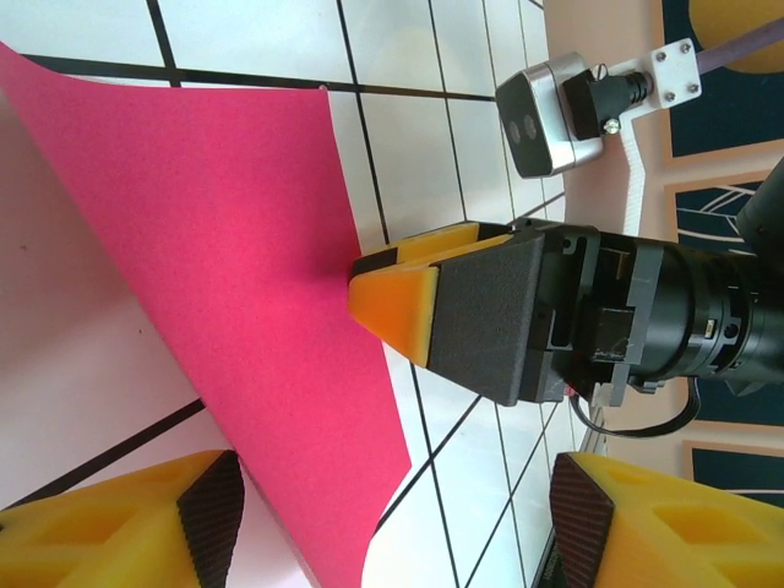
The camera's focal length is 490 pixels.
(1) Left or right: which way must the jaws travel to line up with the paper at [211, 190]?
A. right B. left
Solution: B.
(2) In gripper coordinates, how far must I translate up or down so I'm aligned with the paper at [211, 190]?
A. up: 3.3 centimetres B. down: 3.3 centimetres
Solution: A.
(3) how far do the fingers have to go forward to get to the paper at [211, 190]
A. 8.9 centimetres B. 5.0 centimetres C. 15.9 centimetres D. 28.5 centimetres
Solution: A.
